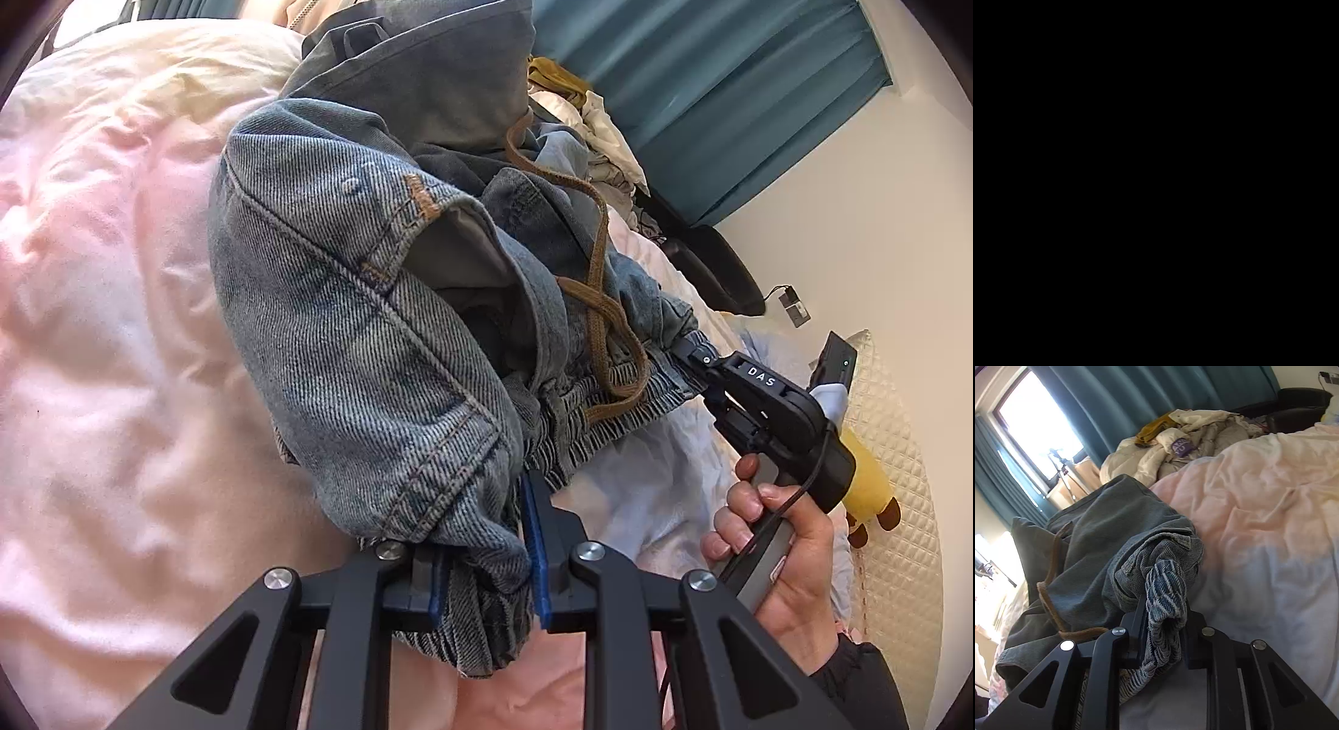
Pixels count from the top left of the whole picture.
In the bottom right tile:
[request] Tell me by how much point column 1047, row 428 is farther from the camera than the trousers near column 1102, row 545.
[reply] Along the optical axis, point column 1047, row 428 is offset behind the trousers near column 1102, row 545 by 31.7 in.
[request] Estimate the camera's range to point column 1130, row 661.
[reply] In camera coordinates, point column 1130, row 661 has a depth of 2.5 in.
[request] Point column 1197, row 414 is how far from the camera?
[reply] The estimated depth of point column 1197, row 414 from the camera is 25.8 in.
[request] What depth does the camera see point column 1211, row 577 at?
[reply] Point column 1211, row 577 lies at roughly 7.0 in from the camera.
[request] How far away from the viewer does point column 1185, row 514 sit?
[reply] The z-distance from the camera to point column 1185, row 514 is 10.4 in.
